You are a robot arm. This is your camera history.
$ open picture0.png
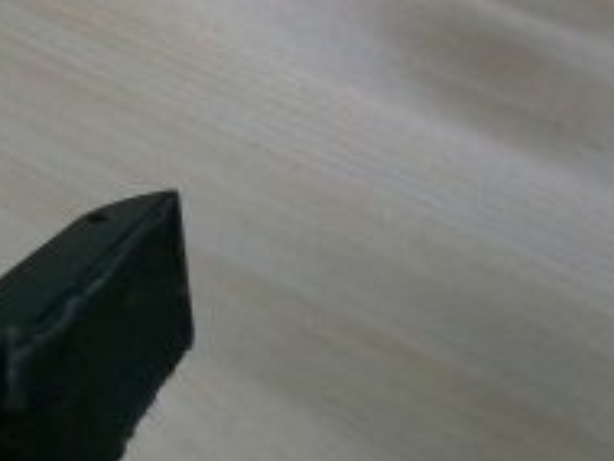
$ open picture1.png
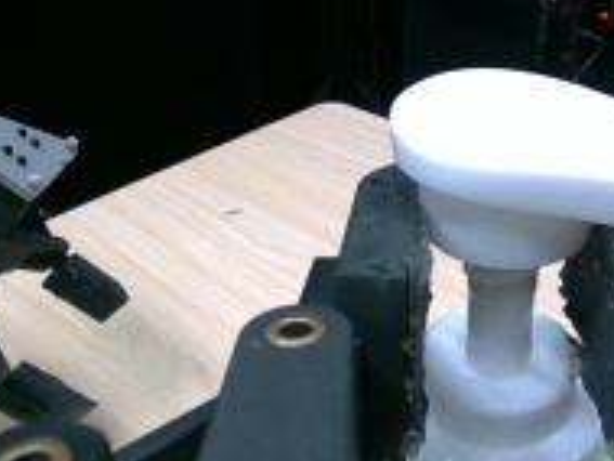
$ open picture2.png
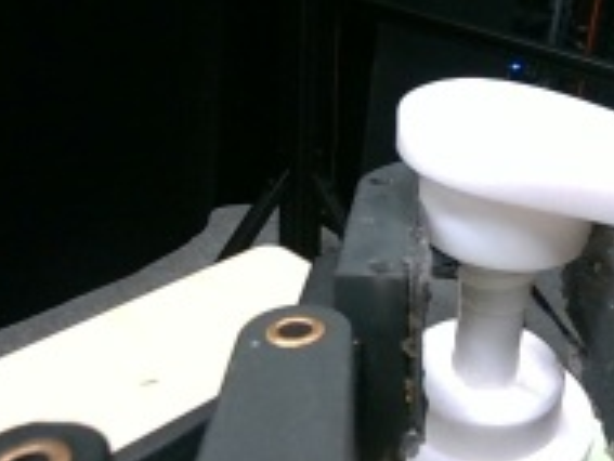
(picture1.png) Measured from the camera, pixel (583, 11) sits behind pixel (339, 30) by 335 mm.
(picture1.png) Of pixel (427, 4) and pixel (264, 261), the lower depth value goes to pixel (264, 261).
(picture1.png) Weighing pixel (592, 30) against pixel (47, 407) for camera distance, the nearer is pixel (47, 407).
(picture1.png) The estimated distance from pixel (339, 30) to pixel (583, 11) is 834 mm.
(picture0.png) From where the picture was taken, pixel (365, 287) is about 167 mm away.
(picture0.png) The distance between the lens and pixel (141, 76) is 190 mm.
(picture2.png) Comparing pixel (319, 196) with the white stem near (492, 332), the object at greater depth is pixel (319, 196).
